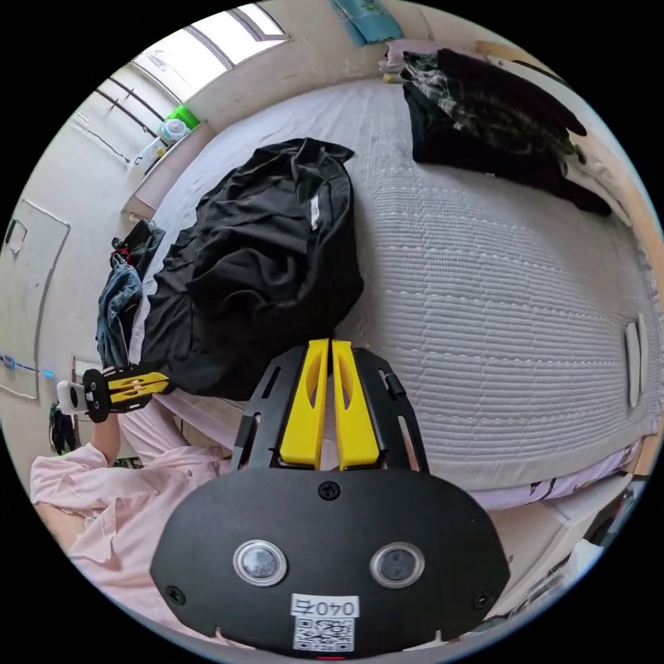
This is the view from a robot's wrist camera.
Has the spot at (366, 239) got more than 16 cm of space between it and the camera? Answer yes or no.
yes

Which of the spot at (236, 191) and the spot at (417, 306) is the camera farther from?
Looks like the spot at (236, 191).

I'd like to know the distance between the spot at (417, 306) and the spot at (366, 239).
Around 13.8 cm.

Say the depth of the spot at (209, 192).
55.8 cm from the camera.

